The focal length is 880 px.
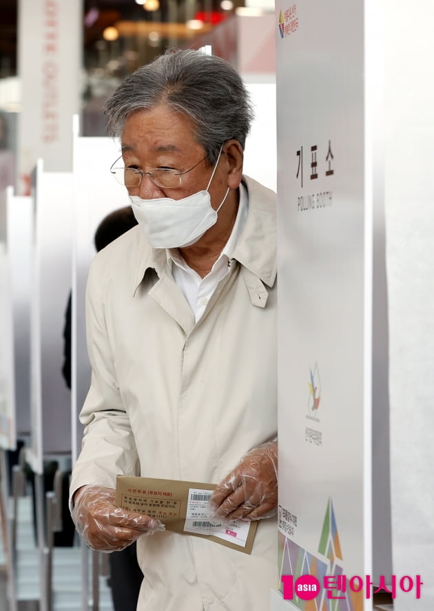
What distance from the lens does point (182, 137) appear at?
5.72ft

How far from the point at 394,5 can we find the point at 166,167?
671mm

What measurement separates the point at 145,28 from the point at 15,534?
6851mm

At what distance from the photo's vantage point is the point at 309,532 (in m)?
1.36

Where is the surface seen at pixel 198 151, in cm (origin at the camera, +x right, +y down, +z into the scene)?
(-4, -31, 176)

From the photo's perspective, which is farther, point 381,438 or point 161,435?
point 161,435

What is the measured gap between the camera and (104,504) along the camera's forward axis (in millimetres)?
1729

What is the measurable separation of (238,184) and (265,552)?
2.48ft

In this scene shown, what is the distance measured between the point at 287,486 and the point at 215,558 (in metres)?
0.34

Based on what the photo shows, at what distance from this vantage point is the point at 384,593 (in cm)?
130

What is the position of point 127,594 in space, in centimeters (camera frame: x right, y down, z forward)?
(-28, 91, 278)

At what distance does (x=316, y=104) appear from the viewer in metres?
1.31

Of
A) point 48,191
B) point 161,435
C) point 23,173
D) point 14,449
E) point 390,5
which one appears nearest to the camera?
point 390,5

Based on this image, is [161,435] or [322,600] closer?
[322,600]

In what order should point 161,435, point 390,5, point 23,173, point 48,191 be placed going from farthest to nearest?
point 23,173, point 48,191, point 161,435, point 390,5

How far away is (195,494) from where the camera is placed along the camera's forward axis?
1.66m

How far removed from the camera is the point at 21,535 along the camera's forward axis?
5312 millimetres

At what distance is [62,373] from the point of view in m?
3.36

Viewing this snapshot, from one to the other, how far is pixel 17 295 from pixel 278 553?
8.89ft

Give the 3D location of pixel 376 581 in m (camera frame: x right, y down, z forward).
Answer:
(0.23, 0.39, 1.25)

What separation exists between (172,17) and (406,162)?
8.74m

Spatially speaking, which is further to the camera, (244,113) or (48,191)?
(48,191)

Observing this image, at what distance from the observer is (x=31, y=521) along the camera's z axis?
5.61m
